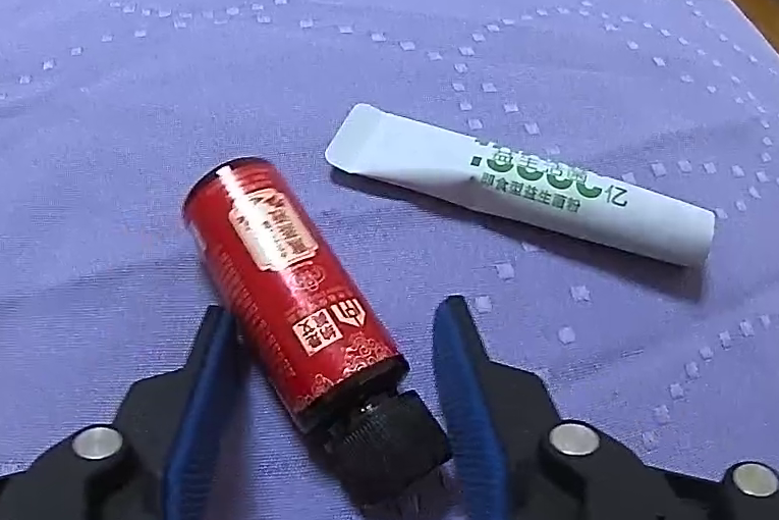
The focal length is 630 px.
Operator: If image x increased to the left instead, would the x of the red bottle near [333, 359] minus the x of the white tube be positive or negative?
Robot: positive
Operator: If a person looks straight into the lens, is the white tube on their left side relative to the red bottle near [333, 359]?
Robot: yes
